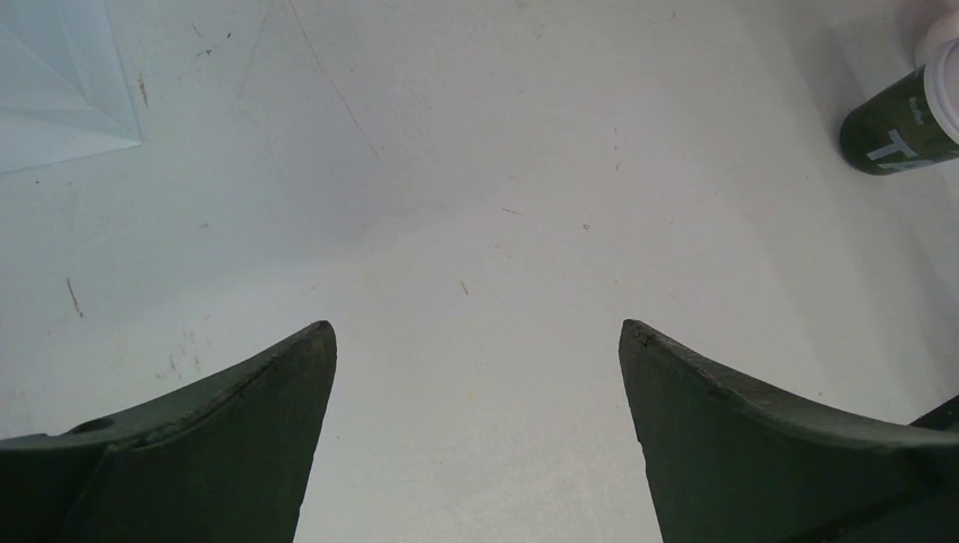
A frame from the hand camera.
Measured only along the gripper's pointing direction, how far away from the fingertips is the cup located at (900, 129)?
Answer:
24.3cm
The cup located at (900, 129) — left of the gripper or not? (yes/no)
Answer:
No
